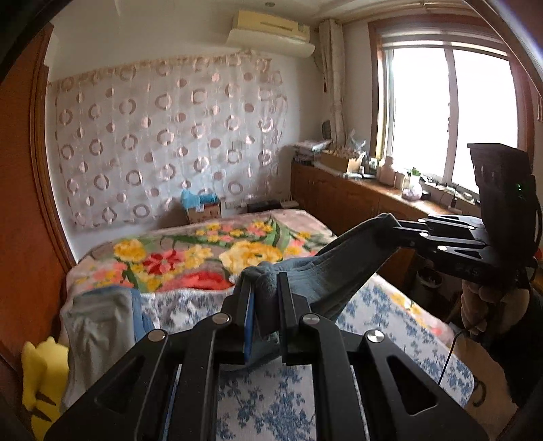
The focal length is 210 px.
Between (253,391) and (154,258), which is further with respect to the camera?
(154,258)

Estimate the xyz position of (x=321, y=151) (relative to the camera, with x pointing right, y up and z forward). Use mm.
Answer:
(549, 766, 1913)

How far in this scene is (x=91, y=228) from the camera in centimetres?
152.1

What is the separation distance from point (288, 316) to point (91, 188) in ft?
6.873

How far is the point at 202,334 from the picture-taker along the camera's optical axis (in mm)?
66

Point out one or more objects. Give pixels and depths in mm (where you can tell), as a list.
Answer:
- low cabinet [356, 203]: 1569 mm
- blue-flowered sheet [278, 404]: 234 mm
- yellow plush toy [41, 380]

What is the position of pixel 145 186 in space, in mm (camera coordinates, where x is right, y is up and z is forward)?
(-1076, 389, 1646)

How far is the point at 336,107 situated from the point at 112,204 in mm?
2333

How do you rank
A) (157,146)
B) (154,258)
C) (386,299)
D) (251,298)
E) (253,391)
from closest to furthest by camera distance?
(251,298) < (253,391) < (386,299) < (154,258) < (157,146)

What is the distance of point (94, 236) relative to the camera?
1565mm

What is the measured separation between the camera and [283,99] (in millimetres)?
1848

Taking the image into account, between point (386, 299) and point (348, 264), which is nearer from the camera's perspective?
point (348, 264)

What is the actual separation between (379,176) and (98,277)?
6.759 ft

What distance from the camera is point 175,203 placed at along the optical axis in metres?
1.851

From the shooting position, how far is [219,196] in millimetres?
2030

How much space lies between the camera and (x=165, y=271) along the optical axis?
854 millimetres

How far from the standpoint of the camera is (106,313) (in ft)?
0.722

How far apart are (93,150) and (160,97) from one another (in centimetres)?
74.8
